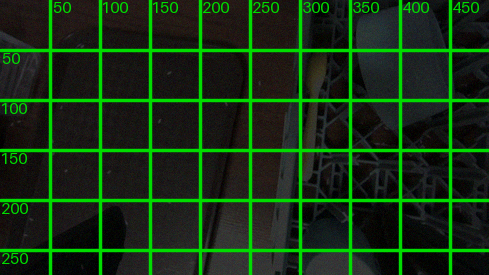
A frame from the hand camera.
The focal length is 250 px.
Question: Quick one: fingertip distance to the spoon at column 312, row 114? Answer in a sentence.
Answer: Right now, the spoon at column 312, row 114 is 22.1 centimeters from the gripper tips.

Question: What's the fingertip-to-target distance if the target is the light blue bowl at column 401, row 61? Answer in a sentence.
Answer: The Euclidean distance from the gripper fingertips to the light blue bowl at column 401, row 61 is 18.7 centimeters.

